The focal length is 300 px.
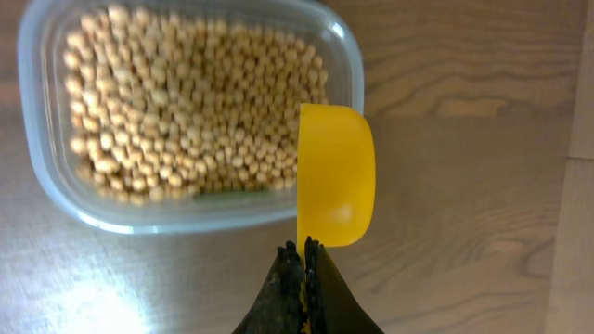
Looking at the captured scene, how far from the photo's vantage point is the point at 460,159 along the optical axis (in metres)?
0.34

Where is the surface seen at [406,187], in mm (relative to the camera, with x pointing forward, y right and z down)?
(305, 115, 23)

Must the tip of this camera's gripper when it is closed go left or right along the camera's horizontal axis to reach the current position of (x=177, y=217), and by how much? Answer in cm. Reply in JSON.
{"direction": "left", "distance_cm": 5.6}

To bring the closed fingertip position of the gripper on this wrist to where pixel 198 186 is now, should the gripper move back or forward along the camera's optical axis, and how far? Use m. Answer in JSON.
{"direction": "forward", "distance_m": 0.073}

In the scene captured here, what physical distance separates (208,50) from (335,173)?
106 mm

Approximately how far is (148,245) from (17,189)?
8.1 centimetres

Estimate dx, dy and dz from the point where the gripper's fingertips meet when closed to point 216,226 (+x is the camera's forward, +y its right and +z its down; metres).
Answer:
(0.059, -0.039, -0.003)

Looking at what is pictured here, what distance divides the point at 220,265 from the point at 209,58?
15.3cm

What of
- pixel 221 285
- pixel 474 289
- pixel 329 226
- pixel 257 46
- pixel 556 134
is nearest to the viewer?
pixel 329 226

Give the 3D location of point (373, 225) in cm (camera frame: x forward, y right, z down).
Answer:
(29.3, 7.7, 5.9)

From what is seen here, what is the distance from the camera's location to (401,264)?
0.32 metres

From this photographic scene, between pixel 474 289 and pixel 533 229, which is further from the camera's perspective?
pixel 533 229

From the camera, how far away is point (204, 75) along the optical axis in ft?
0.54

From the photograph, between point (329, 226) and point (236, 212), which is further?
point (236, 212)

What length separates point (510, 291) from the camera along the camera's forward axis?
41.6cm

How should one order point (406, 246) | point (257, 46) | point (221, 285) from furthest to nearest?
point (406, 246)
point (221, 285)
point (257, 46)

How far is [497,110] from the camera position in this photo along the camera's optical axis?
35.3cm

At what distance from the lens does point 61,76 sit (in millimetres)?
128

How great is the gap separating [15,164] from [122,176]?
0.08m

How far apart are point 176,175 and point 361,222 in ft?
0.33

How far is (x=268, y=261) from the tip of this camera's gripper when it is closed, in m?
0.16

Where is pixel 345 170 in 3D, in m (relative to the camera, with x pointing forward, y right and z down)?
(0.108, 0.018, 0.002)

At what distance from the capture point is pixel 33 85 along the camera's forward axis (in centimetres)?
11.7

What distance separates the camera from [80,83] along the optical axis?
0.13 meters

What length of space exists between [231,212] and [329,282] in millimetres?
98

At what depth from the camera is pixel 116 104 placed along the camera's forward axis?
14.3 cm

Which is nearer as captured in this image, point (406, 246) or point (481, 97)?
point (406, 246)
